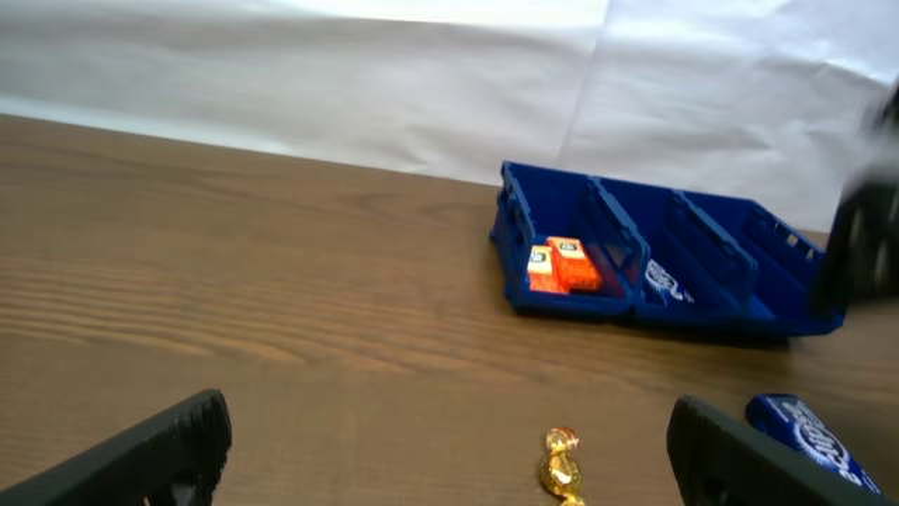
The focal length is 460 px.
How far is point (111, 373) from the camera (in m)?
0.277
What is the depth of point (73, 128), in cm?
54.2
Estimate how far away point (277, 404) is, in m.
0.280
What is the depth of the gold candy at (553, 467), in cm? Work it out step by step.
Actual size ≈ 2.1 cm
Edge pixels: (541, 469), (577, 465)
Apparent size = √((577 − 541)² + (469 − 465)²) = 36 px
Depth = focal length × actual size ÷ apparent size = 460 × 2.1 ÷ 36 = 26.8 cm
